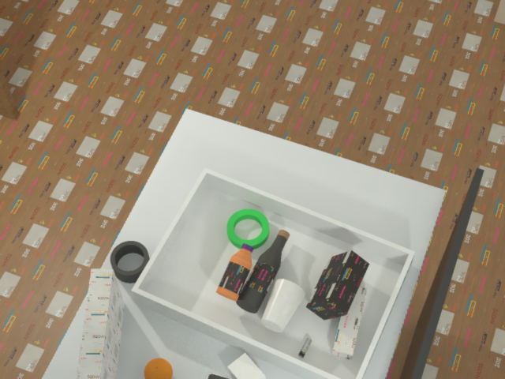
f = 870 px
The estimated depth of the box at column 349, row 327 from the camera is 213cm.
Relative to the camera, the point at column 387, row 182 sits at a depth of 239cm.
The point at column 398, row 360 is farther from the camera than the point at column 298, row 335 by 90cm.
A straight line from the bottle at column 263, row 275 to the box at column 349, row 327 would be 25cm long.
